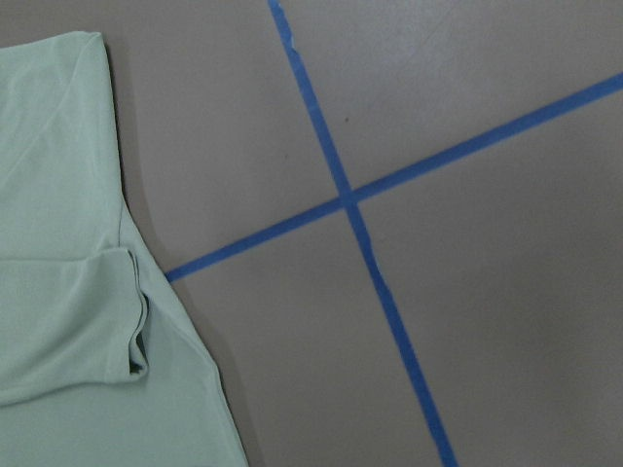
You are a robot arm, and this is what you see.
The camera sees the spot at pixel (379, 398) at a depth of 31.3 cm.
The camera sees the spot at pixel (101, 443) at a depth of 38.5 cm.
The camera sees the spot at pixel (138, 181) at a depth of 39.8 cm.
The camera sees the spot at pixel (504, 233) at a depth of 29.5 cm.
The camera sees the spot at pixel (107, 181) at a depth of 39.9 cm.
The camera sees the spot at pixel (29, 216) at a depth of 43.5 cm.
